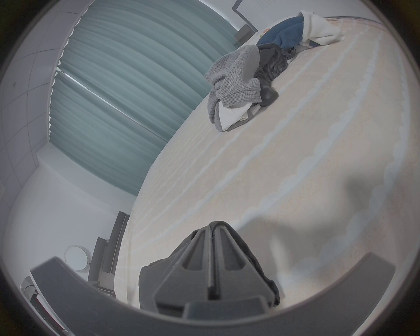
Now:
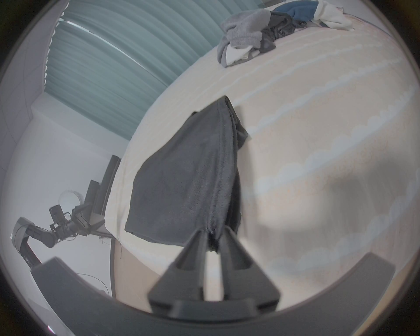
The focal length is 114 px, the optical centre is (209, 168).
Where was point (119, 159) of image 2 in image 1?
[127, 215]
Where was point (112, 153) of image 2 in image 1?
[119, 210]
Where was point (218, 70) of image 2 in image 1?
[215, 135]
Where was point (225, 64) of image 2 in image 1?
[220, 129]
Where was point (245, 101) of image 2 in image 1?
[267, 217]
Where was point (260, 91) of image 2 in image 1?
[288, 198]
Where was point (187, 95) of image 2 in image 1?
[184, 168]
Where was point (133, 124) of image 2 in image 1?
[139, 180]
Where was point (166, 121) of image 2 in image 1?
[165, 202]
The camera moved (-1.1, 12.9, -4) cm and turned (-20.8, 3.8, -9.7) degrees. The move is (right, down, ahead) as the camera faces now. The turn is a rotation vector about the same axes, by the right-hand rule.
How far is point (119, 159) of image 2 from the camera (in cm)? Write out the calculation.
In image 1: (127, 215)
Lens distortion: too large to triangulate
Depth by eye ≈ 200.1 cm
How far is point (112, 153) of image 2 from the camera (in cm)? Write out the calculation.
In image 1: (119, 210)
Lens distortion: too large to triangulate
Depth by eye ≈ 187.8 cm
